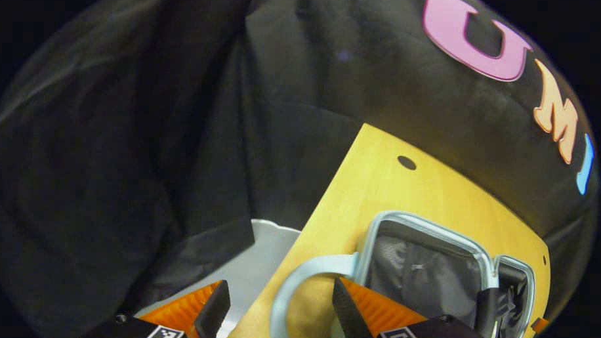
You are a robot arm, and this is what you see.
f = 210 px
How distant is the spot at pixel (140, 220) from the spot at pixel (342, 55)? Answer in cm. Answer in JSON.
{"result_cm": 70.0}
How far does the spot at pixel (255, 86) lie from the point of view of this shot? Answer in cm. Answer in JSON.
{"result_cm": 53.4}
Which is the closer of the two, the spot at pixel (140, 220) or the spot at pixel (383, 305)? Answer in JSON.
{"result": "spot at pixel (383, 305)"}
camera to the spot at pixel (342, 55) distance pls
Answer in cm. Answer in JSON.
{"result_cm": 46.9}
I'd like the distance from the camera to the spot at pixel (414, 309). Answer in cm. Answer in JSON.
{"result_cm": 15.4}
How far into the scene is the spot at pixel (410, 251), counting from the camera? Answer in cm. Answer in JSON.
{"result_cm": 21.9}
